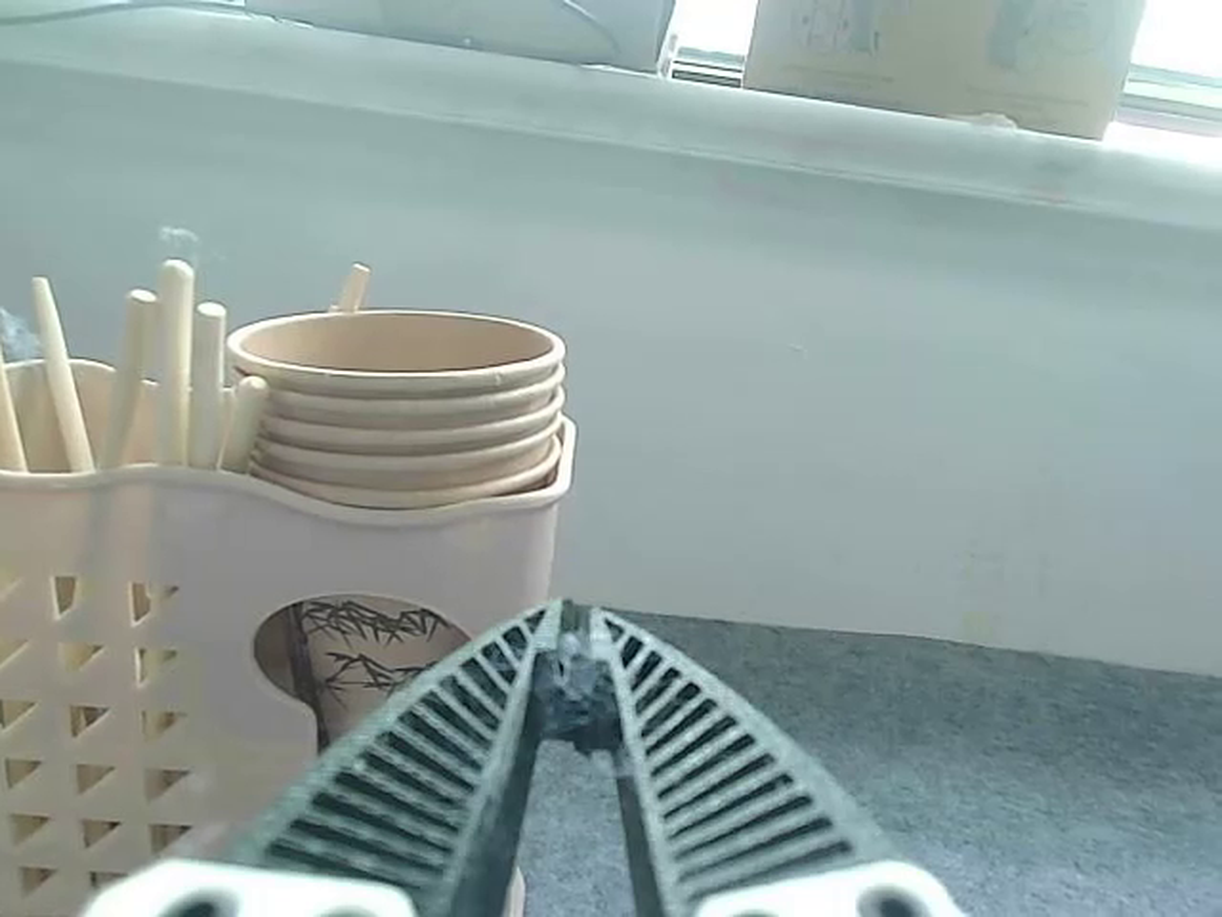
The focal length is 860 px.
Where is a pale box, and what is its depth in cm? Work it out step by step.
Location: (936, 46)
Edges: (745, 69), (1127, 69)
Size in the image = 1127 - 745 = 382 px
Physical size ≈ 17.7 cm
Distance from the camera = focal length × physical size / size in the image = 860 × 17.7 / 382 = 39.8 cm
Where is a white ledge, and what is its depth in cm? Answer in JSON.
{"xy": [898, 161], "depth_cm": 39.7}
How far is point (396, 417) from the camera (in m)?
0.17
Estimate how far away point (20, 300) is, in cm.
44.5
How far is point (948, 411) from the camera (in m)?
0.45
